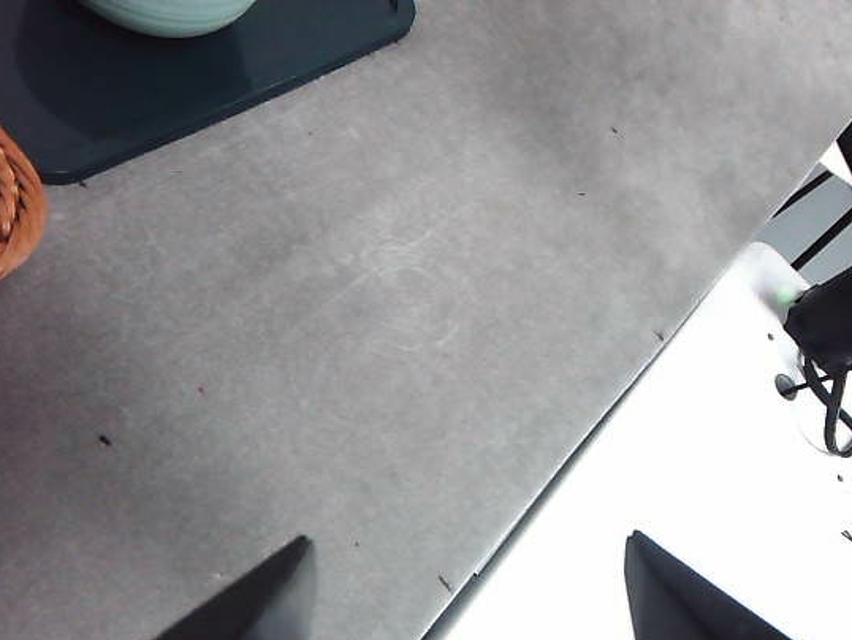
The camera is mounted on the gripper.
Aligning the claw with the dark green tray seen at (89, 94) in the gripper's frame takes 0.180 meters to the left and 0.079 meters up.
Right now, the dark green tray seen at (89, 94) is 0.325 meters from the gripper tips.
